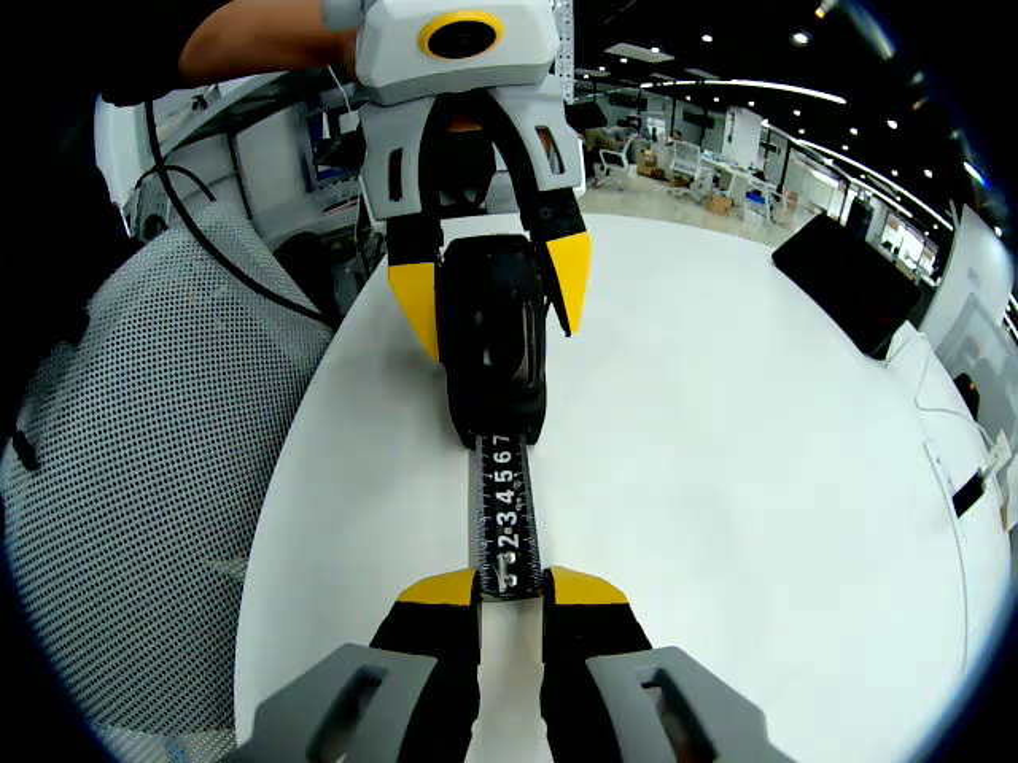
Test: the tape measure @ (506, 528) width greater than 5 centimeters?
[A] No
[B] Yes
A
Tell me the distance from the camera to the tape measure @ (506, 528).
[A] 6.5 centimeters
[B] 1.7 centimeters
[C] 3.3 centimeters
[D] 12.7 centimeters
D
